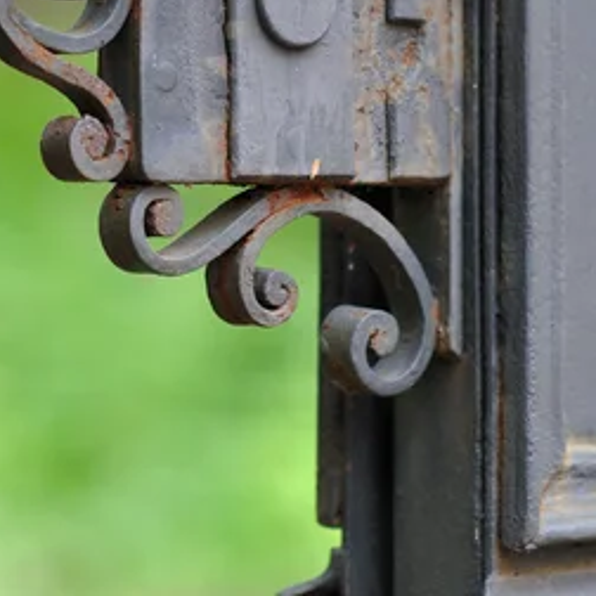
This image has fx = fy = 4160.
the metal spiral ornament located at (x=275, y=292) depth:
107.9 cm
